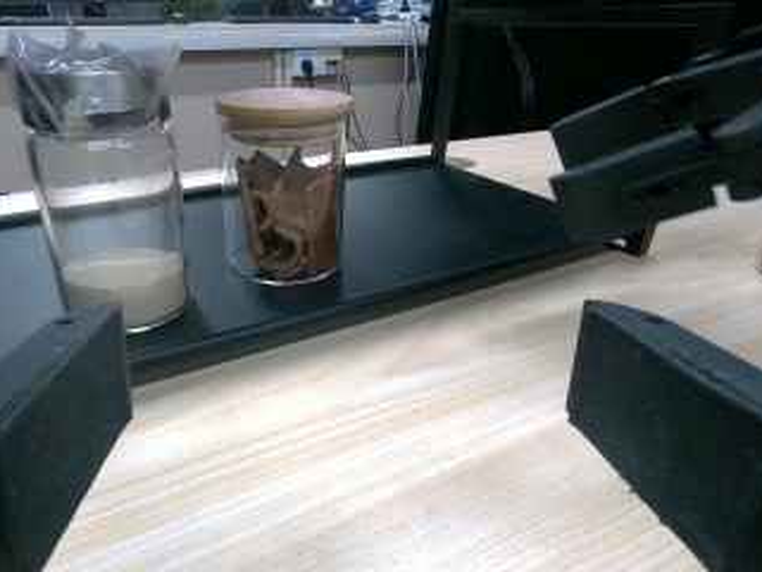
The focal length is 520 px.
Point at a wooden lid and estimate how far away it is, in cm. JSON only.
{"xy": [275, 106], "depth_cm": 23.4}
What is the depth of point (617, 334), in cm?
7.0
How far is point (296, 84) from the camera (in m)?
1.665
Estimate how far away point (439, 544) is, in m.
0.148
